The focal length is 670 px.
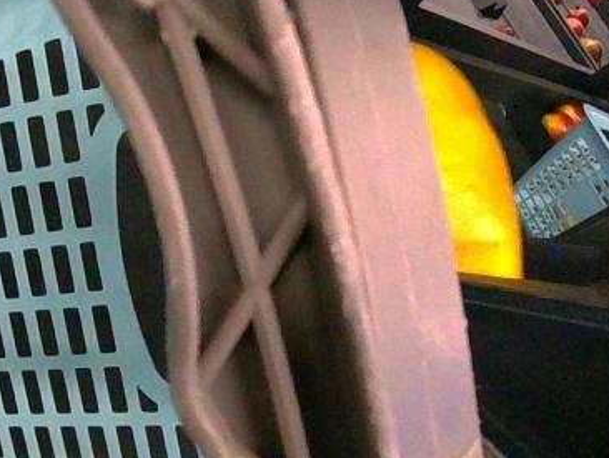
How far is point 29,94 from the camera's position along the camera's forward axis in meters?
0.267

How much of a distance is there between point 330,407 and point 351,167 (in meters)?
0.024

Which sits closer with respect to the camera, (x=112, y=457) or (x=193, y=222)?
(x=193, y=222)

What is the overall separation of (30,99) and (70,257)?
67 mm

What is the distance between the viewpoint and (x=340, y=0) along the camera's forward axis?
70 mm

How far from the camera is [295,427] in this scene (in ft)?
0.217

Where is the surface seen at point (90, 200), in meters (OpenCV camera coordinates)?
(-0.088, -0.012, 0.269)

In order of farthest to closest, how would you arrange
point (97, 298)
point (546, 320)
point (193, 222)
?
point (97, 298)
point (546, 320)
point (193, 222)

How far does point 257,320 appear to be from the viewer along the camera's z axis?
6.6 centimetres

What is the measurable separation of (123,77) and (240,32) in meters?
0.012

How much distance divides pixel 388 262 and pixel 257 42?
25mm

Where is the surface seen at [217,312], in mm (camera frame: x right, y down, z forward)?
(-9, 9, 68)

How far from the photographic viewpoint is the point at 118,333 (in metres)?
0.275

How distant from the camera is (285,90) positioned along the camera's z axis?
6.4 cm

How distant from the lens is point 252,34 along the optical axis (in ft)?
0.215

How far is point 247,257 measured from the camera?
0.066 m

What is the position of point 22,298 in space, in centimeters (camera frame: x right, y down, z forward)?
(-12.3, 3.1, 28.3)

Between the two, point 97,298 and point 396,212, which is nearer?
point 396,212

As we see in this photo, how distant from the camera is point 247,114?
67 mm

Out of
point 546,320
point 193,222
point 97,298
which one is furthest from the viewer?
point 97,298

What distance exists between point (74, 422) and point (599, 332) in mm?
230
